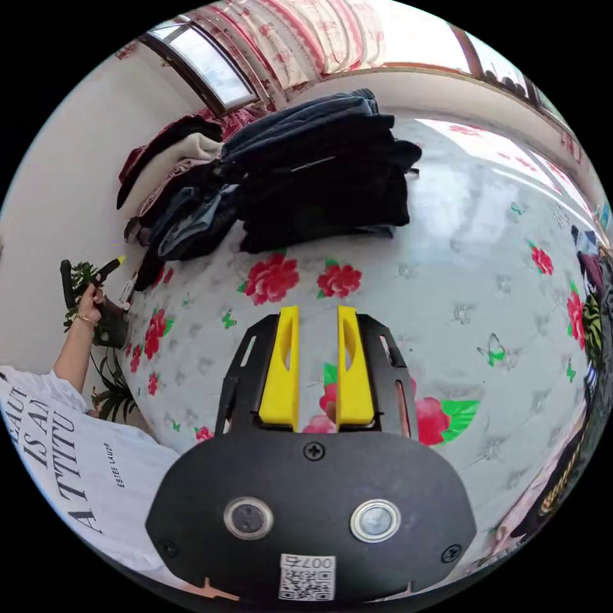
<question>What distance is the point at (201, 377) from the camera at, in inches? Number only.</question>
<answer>14.1</answer>
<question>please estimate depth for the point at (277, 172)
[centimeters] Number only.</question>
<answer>27.4</answer>
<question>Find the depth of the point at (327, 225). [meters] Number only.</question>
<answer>0.326</answer>
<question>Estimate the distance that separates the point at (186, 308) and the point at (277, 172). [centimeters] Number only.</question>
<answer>45.7</answer>
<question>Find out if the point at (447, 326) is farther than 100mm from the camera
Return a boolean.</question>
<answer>True</answer>
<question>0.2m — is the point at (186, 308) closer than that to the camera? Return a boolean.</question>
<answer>False</answer>
